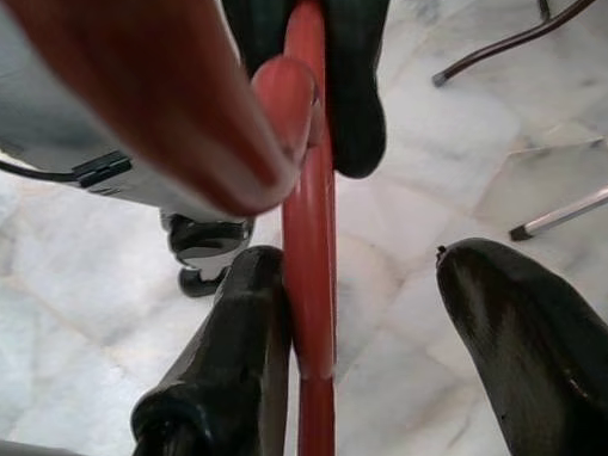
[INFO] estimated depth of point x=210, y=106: 8 centimeters
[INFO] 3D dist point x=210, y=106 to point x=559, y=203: 96 centimeters
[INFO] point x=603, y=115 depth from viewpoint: 98 centimeters
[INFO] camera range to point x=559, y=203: 90 centimeters
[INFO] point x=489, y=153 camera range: 95 centimeters
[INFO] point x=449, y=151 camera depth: 96 centimeters
